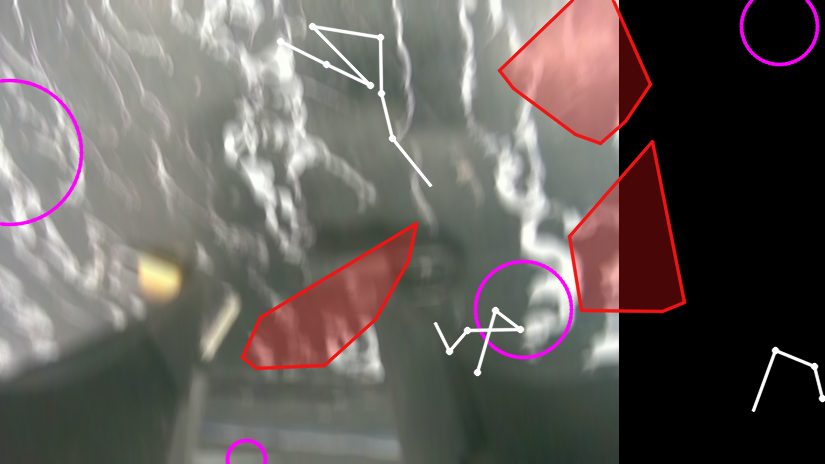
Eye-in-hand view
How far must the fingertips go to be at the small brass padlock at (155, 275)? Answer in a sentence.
The gap is 19.1 centimetres.
